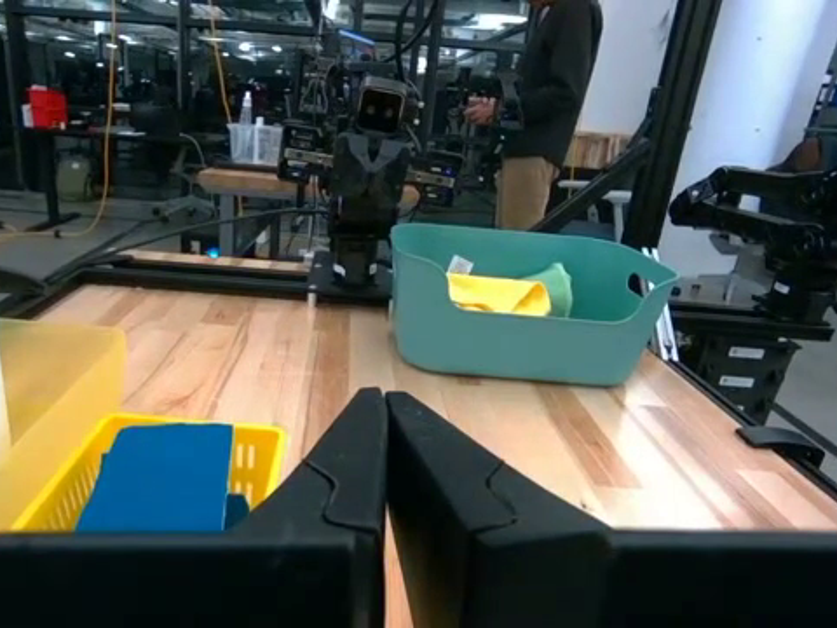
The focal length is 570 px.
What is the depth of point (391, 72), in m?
0.608
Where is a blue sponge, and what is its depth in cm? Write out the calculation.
Location: (161, 491)
Opposite edges: (98, 477), (227, 477)
Span in pixels = 227 − 98 = 129 px
Real span ≈ 6.2 cm
Depth = focal length × real span ÷ span in pixels = 570 × 6.2 ÷ 129 = 27.4 cm
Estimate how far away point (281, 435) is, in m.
0.343
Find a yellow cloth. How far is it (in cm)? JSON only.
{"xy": [478, 293], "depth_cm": 59.7}
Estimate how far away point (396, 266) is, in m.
0.568
